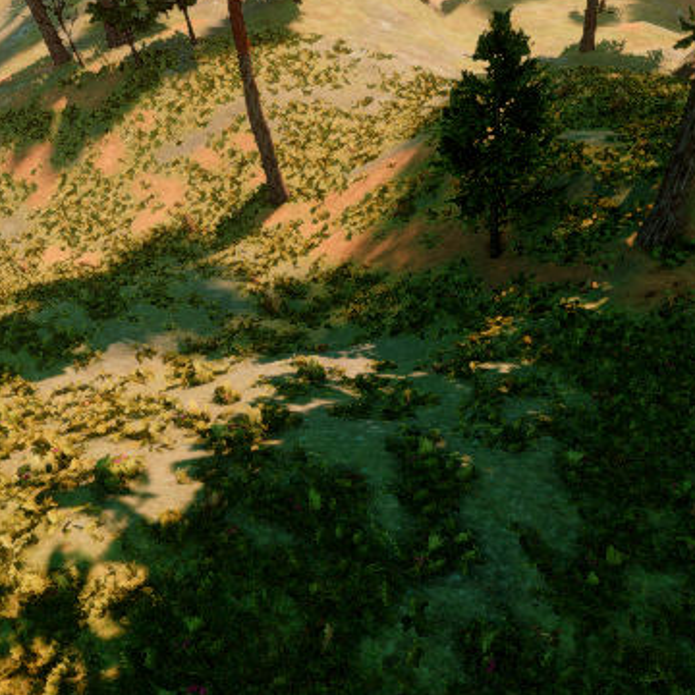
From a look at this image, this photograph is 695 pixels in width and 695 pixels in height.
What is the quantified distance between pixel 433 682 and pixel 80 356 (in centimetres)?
1261

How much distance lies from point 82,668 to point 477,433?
7142 mm

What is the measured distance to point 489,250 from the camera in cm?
1947

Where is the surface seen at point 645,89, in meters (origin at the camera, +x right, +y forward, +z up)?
(10.62, 25.75, 9.16)

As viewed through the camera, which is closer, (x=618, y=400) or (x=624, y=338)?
(x=618, y=400)

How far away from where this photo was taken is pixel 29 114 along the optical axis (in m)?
32.3

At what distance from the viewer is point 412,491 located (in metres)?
8.76

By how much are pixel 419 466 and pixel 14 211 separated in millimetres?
27277

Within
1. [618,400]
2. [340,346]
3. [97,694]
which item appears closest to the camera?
[97,694]

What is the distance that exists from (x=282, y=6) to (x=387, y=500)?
38.0 meters

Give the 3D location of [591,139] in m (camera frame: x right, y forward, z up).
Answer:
(7.19, 20.94, 6.10)

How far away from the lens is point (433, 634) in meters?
6.94

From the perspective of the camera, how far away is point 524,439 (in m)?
10.8

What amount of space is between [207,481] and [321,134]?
81.8ft

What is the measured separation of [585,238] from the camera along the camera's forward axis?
18.0 m

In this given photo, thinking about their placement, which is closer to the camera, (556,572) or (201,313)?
(556,572)

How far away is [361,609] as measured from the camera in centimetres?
687

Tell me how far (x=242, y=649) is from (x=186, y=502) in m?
2.35

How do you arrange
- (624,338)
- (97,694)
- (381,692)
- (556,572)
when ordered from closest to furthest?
(97,694) → (381,692) → (556,572) → (624,338)

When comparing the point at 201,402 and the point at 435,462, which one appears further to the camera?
the point at 201,402

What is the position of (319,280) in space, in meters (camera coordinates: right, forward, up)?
(-1.09, 22.19, 2.22)

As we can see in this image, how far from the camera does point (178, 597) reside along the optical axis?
6.56m

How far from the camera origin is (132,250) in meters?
25.9
